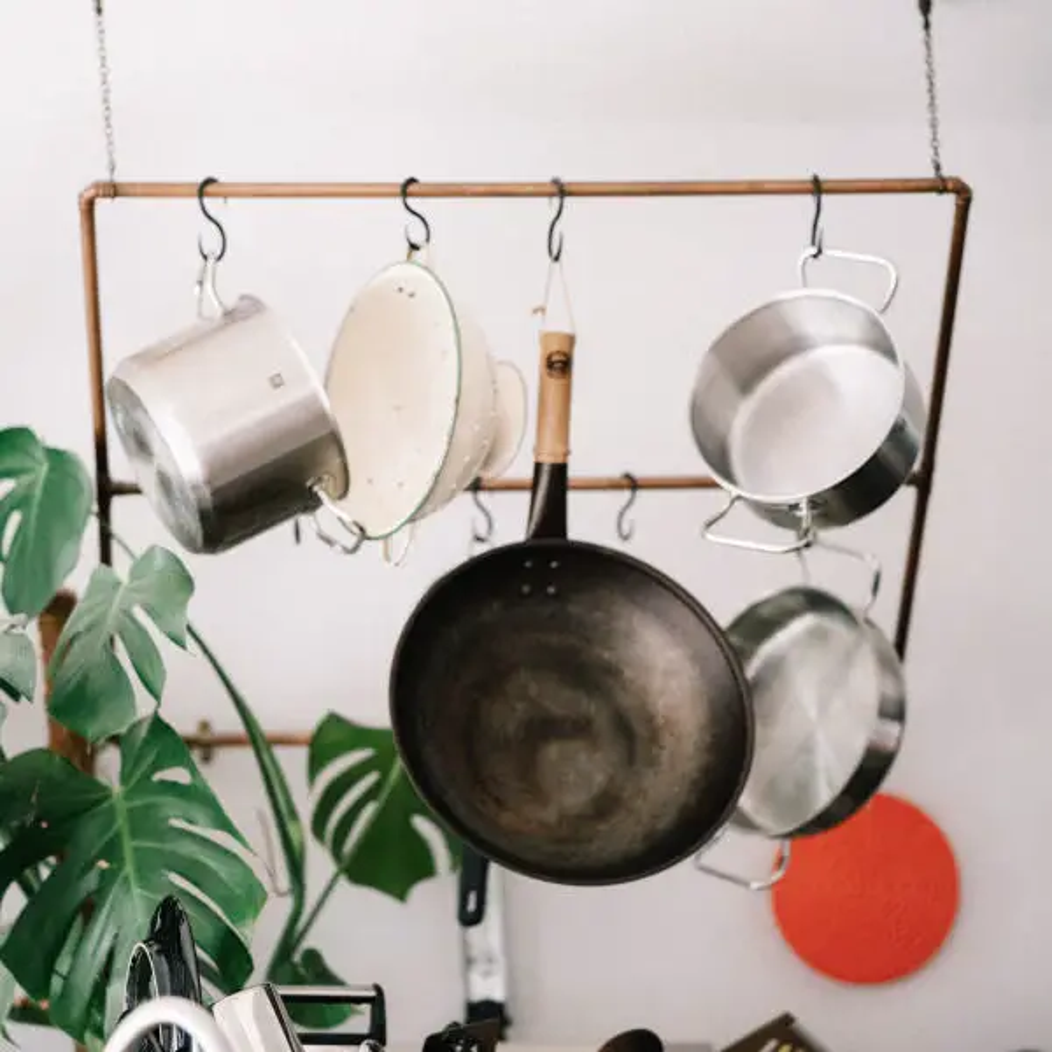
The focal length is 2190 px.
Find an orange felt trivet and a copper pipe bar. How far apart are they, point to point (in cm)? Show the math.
Orange felt trivet: pixel (870, 895), depth ≈ 233.7 cm
Copper pipe bar: pixel (544, 186), depth ≈ 187.9 cm
Offset in the image plane ≈ 77.1 cm
Depth offset = 233.7 - 187.9 = 45.8 cm
Total distance = √(offset in the image plane² + depth offset²) = √(77.1² + 45.8²) = 89.7 cm
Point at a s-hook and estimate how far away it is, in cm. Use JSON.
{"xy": [213, 221], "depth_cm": 182.2}
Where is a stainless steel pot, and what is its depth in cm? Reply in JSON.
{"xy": [814, 714], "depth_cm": 201.3}
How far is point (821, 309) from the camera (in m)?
1.879
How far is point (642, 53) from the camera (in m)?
2.211
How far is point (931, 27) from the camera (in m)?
2.208
